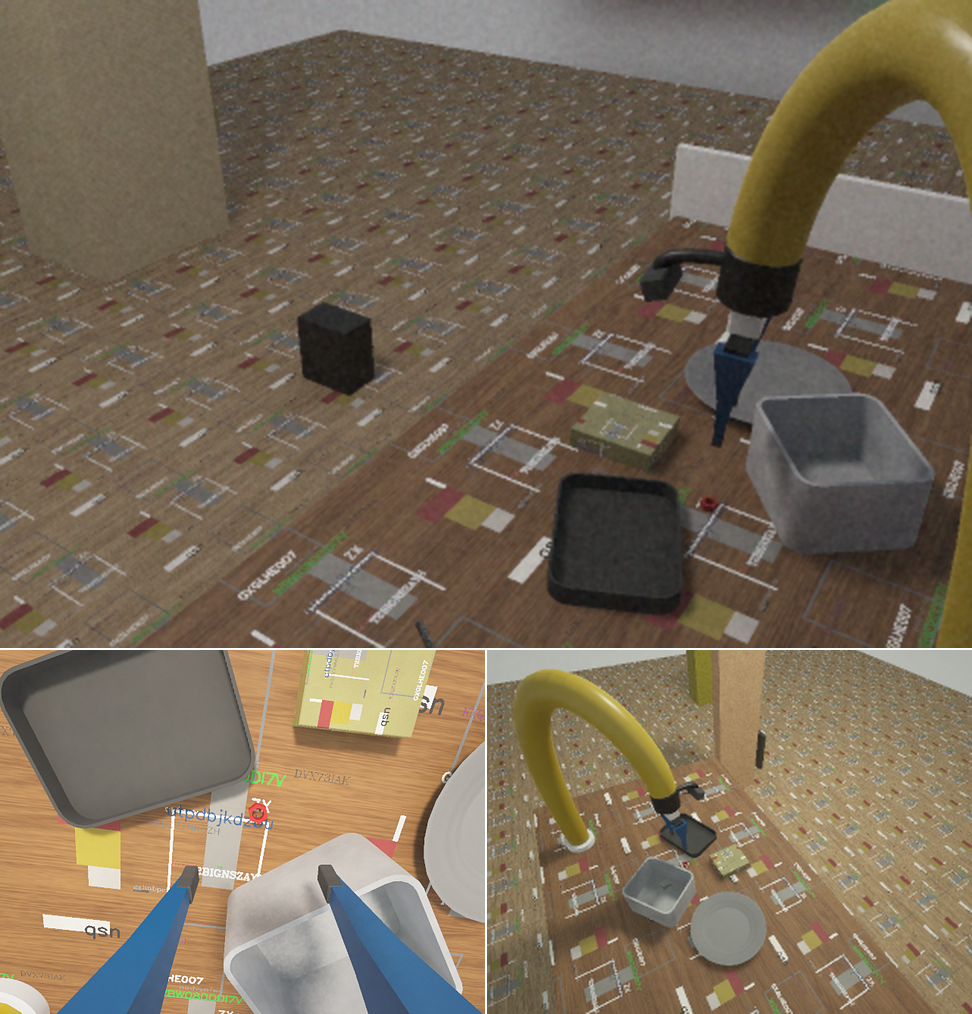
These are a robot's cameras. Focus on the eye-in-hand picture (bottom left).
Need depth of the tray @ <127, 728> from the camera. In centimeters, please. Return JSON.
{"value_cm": 23.3}
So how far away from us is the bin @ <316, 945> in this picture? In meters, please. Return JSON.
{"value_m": 0.308}
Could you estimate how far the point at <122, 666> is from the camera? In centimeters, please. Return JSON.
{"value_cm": 21.9}
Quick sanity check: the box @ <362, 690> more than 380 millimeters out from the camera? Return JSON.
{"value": false}
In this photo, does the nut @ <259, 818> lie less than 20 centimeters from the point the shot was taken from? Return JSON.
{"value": false}
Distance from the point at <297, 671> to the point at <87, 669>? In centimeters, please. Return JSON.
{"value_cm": 16.5}
